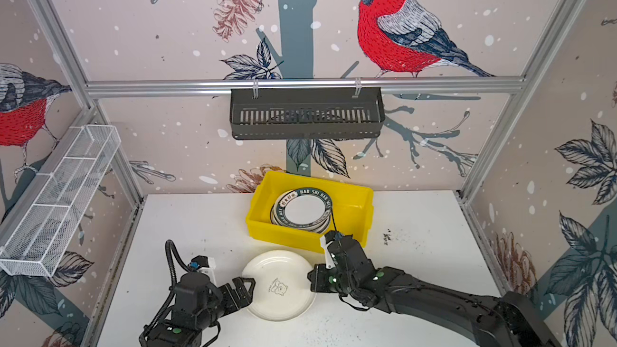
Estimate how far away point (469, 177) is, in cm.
123.4
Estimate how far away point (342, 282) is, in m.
0.746
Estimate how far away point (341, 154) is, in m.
1.184
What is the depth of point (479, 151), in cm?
115.4
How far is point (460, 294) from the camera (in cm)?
54.5
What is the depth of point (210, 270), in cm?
79.3
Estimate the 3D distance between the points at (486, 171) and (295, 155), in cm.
65.3
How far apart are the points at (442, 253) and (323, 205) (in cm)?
40.3
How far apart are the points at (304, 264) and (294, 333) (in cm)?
18.4
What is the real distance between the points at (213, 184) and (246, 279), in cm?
56.5
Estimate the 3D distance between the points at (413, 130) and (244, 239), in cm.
64.8
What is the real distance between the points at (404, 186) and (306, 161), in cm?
39.0
